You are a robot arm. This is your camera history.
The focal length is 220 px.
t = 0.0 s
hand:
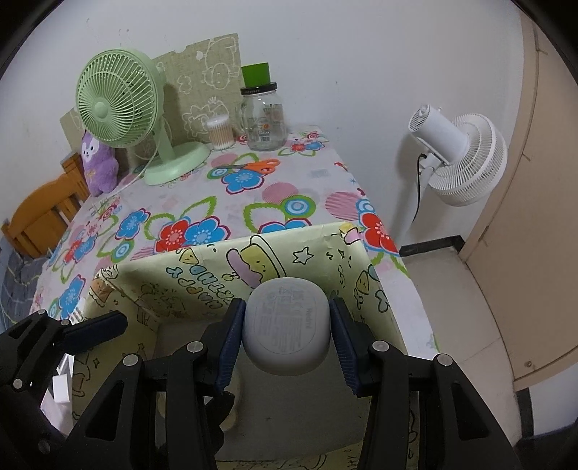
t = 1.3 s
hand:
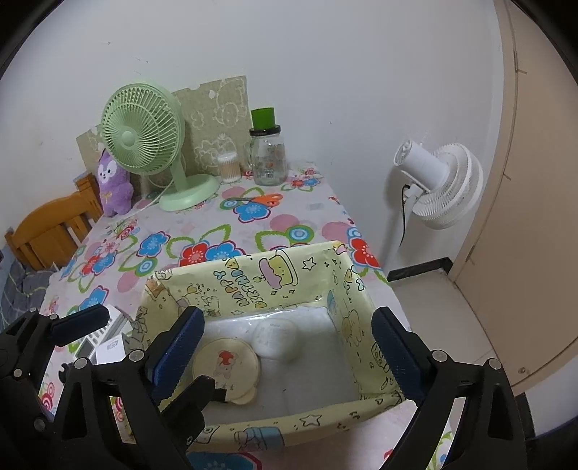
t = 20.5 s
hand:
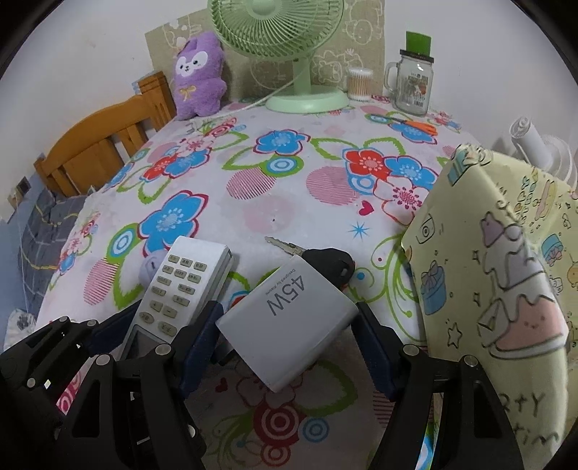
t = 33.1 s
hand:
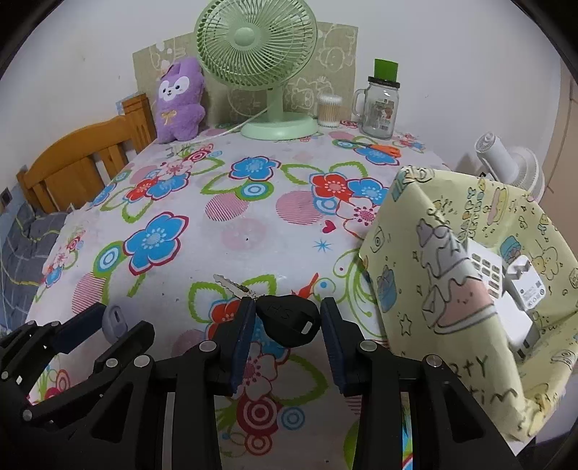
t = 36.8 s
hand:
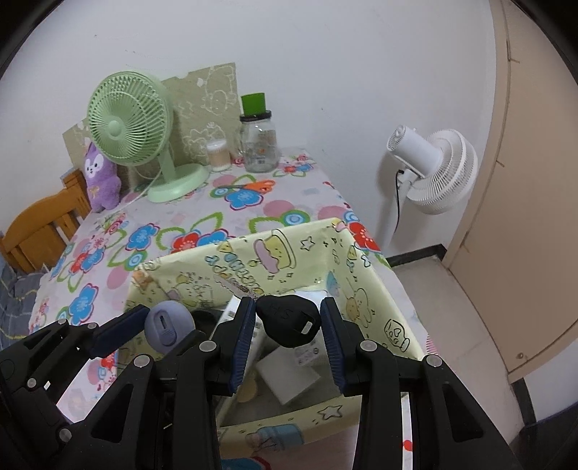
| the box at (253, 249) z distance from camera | 190 millimeters |
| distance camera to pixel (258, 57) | 413 millimeters |
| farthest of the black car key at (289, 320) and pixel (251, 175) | Pixel (251, 175) |
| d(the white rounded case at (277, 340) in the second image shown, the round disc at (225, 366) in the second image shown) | 60 millimeters |
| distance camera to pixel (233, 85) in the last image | 454 millimeters |
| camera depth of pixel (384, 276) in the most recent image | 262 millimeters |
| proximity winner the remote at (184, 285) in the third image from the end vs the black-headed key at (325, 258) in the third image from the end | The remote |
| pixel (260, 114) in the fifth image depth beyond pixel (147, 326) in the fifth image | 285 millimeters |
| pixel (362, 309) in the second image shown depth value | 158 millimeters |
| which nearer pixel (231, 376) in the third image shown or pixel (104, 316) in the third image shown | Pixel (231, 376) in the third image shown |
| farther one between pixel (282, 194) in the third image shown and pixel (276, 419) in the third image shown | Pixel (282, 194) in the third image shown |
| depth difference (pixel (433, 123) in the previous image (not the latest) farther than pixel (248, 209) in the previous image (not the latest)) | 247 millimeters |
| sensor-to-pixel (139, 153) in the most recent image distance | 345 millimeters |
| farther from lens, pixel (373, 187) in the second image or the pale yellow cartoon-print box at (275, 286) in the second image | Pixel (373, 187) in the second image |
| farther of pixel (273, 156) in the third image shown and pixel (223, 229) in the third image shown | Pixel (273, 156) in the third image shown |
